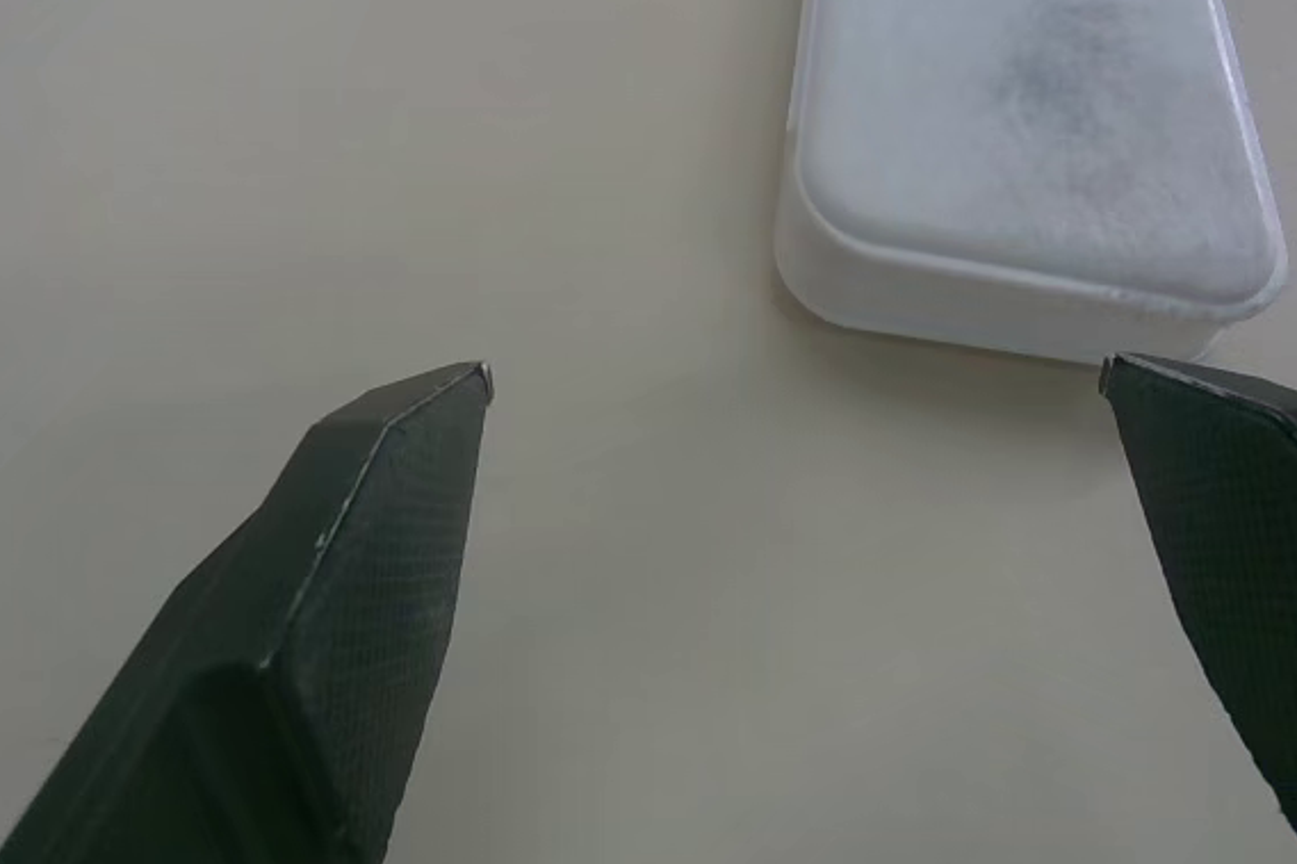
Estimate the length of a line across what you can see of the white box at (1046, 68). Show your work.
Real span ~ 7.9 cm
Opposite edges: (798, 68), (1236, 68)
Span in the image = 1236 - 798 = 438 px
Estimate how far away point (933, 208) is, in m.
0.14
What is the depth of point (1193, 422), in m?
0.08
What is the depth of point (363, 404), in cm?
8.0
